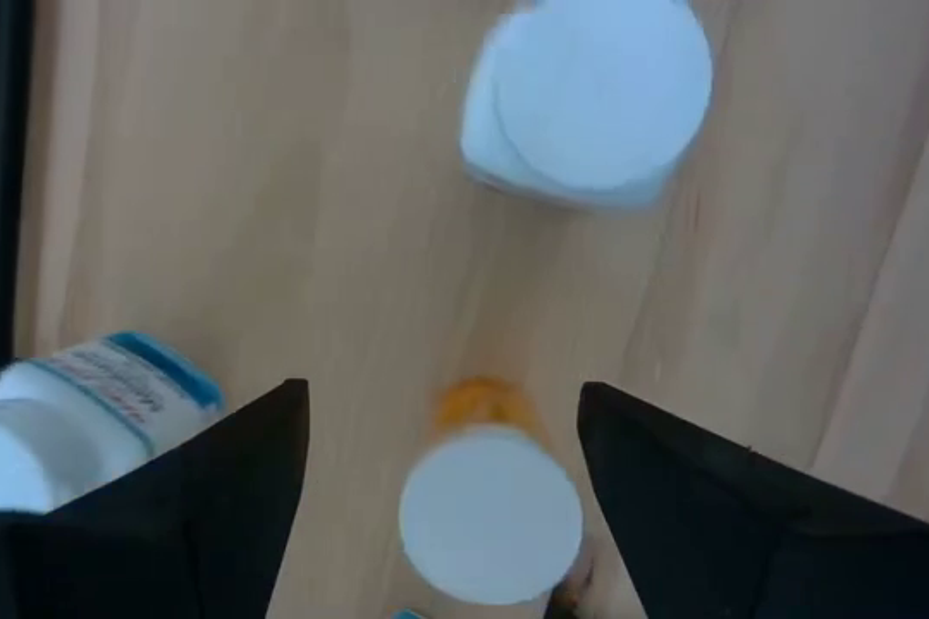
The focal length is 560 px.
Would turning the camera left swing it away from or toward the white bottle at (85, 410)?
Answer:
toward
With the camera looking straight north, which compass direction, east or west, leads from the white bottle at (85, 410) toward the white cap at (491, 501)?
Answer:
east
